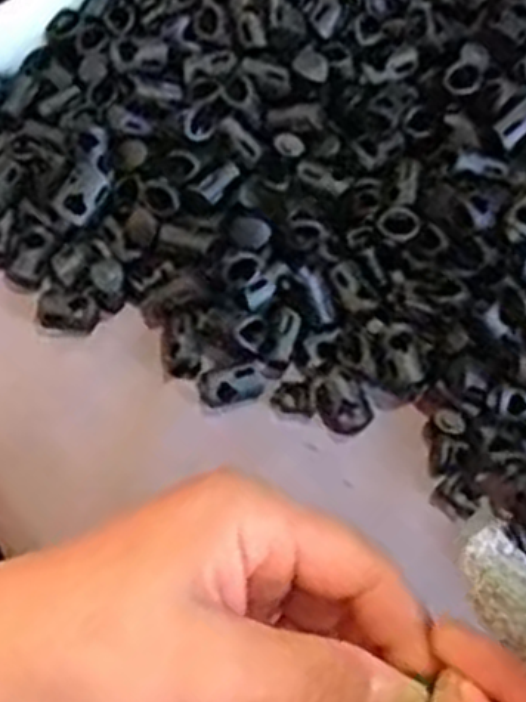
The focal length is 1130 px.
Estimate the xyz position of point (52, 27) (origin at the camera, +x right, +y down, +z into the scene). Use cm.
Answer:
(-7.7, -11.7, 41.1)

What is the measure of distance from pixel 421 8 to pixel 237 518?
0.204 meters

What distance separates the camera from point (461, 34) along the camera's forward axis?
0.397 metres

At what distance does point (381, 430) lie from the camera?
377 mm

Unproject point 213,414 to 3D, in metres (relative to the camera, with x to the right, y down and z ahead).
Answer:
(-0.017, 0.021, 0.374)

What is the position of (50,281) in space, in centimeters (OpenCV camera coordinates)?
(-7.2, -2.3, 38.1)

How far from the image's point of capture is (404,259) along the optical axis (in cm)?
38.4

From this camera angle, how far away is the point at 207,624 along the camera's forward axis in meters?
0.269

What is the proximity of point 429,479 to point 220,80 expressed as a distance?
15.1cm

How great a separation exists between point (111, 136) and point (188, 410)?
0.316ft

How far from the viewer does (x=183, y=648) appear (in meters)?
0.266

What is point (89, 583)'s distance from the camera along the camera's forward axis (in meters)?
0.274

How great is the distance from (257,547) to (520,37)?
0.215m

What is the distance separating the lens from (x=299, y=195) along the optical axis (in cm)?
38.7

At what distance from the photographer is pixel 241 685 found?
10.51 inches

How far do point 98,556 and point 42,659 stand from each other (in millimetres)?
29

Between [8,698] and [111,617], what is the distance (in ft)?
0.105

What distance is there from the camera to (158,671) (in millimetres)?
263
